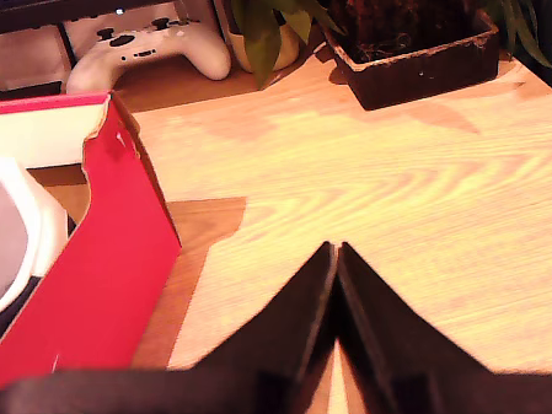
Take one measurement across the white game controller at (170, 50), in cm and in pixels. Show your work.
Physical size ≈ 13.8 cm
Edge pixels: (81, 60), (224, 45)
Size in pixels = √((224 − 81)² + (60 − 45)²) = 144 px
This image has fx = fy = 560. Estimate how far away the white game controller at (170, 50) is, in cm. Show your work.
Distance from the camera = focal length × physical size ÷ size in pixels = 560 × 13.8 ÷ 144 = 53.7 cm
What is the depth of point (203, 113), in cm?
49.7
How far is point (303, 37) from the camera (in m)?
0.525
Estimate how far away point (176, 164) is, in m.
0.434
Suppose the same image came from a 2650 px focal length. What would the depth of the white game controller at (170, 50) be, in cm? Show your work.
Distance from the camera = focal length × physical size ÷ size in pixels = 2650 × 13.8 ÷ 144 = 254.0 cm
